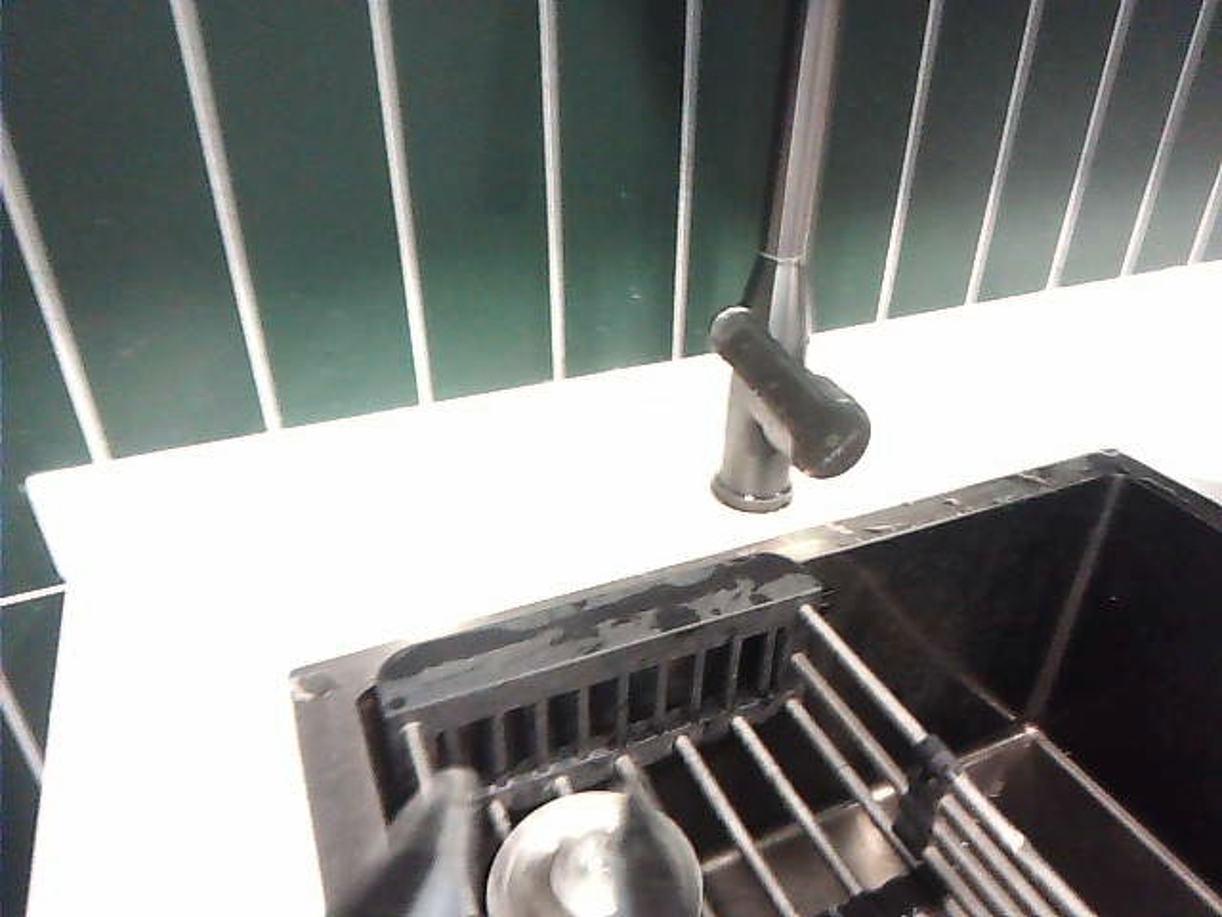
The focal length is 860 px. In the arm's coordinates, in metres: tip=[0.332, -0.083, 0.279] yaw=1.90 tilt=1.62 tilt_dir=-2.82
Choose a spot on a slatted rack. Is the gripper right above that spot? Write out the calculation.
Slatted rack: pixel (758, 749)
Where the gripper would land: below the picture
Error right in the picture ~ 0.061 m
Error up in the picture ~ 0.252 m
Picture right, in the arm's axes = (cos(yaw), sin(yaw)) = (cos(1.90), sin(1.90)) = (-0.323, 0.946)
Picture up, in the arm's axes = (-sin(yaw), cos(yaw)) = (-0.946, -0.323)
Move = error right * picture right + error up * picture up = 0.061 * (-0.323, 0.946) + 0.252 * (-0.946, -0.323) = (-0.258, -0.024) m
Goal = tip + move = (0.332, -0.083) + (-0.258, -0.024) = (0.074, -0.107) m
Distance to move = sqrt((-0.258)**2 + (-0.024)**2) = 0.259 m
Lined up (within 0.02 m)? 0.259 >= 0.02, so no
